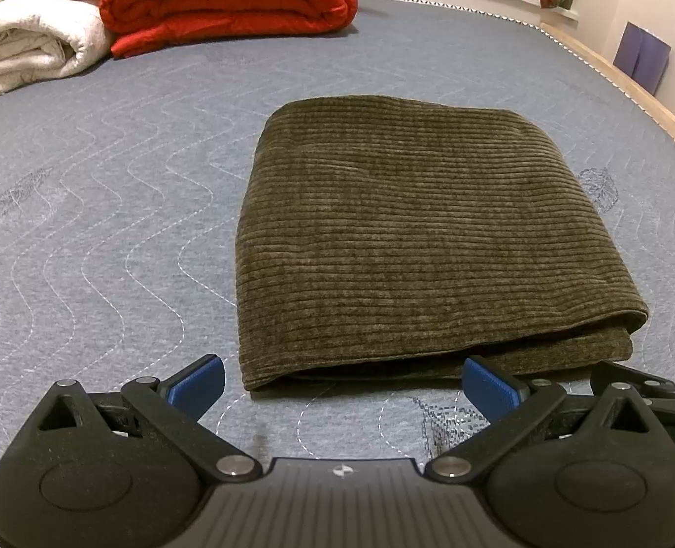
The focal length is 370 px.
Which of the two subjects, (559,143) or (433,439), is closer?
(433,439)

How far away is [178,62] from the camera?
1.981ft

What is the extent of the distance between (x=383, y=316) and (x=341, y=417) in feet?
0.247

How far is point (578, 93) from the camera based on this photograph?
65.3 cm

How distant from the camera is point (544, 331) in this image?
21.3cm

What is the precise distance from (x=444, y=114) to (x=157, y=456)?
354 mm

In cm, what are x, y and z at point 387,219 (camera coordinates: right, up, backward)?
(3.6, 3.9, -26.1)

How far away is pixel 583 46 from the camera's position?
90.3 cm

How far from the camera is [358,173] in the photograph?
0.285 metres

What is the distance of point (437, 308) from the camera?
8.75 inches

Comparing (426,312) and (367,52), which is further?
(367,52)

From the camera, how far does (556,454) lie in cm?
5.8

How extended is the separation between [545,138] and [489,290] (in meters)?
0.211

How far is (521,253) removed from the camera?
10.00 inches

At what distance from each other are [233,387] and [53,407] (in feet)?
0.573

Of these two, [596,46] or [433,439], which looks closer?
[433,439]

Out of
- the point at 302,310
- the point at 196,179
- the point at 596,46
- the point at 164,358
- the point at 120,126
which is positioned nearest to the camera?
the point at 302,310

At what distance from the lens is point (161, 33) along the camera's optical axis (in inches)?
25.02

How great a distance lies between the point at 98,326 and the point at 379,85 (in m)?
0.520

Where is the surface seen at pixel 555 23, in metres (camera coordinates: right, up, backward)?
(0.891, 1.036, -1.051)

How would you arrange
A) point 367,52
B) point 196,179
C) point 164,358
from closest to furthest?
point 164,358 < point 196,179 < point 367,52

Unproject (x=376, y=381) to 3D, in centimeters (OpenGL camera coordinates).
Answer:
(2.6, -7.4, -24.5)

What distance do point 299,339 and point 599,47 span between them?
1.772 m
